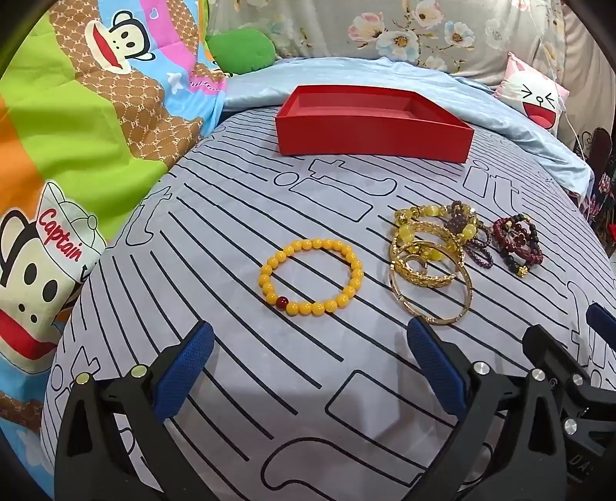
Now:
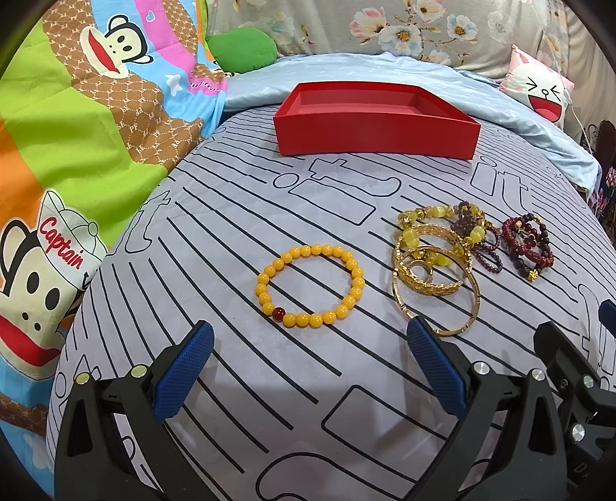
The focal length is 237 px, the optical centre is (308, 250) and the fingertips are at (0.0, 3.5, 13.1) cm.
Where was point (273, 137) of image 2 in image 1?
[273, 137]
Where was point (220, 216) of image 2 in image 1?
[222, 211]
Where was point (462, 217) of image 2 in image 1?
[455, 216]
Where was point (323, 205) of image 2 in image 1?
[322, 203]
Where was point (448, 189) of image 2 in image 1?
[442, 190]
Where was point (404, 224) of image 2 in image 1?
[400, 221]
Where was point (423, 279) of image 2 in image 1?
[419, 272]
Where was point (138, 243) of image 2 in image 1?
[139, 236]
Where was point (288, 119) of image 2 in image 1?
[288, 120]
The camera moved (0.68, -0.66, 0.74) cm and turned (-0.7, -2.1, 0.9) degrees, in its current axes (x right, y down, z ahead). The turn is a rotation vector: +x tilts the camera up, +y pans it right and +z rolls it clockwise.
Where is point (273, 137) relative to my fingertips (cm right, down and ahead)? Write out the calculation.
In image 1: (273, 137)
Lens distortion: small
Without the rotation = (273, 137) rotated by (0.7, 2.1, -0.9) degrees = (280, 134)
Shift in x = 280 − 273 = 7 px, too small to triangulate
Depth by eye ≈ 30.7 cm
Right of the camera ≈ -4.9 cm
Down from the camera ≈ -16.1 cm
From the fingertips = (right, down, depth) − fingertips = (-4.9, -16.1, 30.7) − (0.0, 3.5, 13.1) = (-4.9, -19.6, 17.6) cm
Between the fingers? no
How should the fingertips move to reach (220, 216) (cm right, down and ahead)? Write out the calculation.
In image 1: (222, 211)
Lens distortion: small
Without the rotation = (222, 211) rotated by (0.7, 2.1, -0.9) degrees = (231, 210)
Shift in x = 231 − 220 = 11 px
Pixels from centre = 231 − 308 = -77 px
Depth = (focal length × move right − pixels from centre × move ahead) ÷ shift = (237 × 0.68 − (-77) × 0.74) ÷ 11 = (161.16 − (-56.98)) ÷ 11 = 218.14 ÷ 11 = 19.8 cm
Right of the camera ≈ -7.8 cm
Down from the camera ≈ -3.0 cm
From the fingertips = (right, down, depth) − fingertips = (-7.8, -3.0, 19.8) − (0.0, 3.5, 13.1) = (-7.8, -6.5, 6.7) cm
Between the fingers? no
